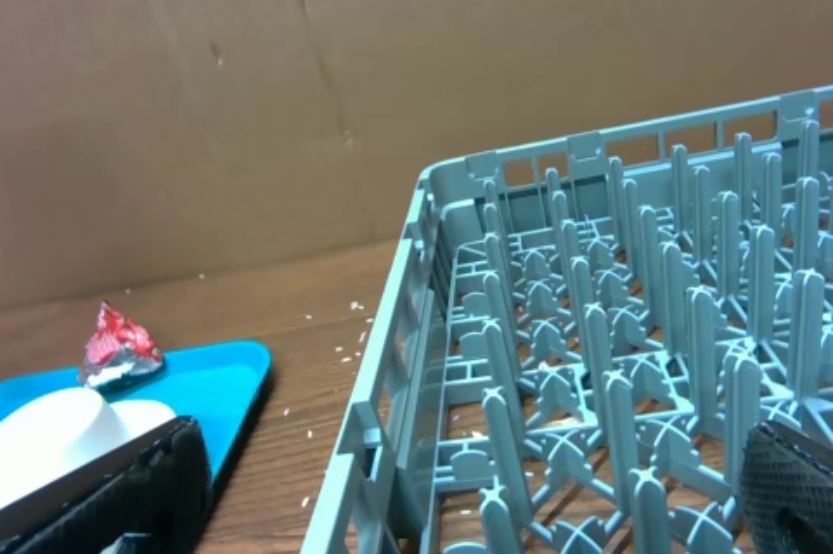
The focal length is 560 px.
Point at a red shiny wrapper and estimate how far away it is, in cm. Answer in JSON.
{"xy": [122, 360], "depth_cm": 46.8}
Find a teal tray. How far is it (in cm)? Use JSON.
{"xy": [210, 381], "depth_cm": 45.2}
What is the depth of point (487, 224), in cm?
52.3
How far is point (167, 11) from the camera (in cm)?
53.5
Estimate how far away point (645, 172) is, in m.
0.513
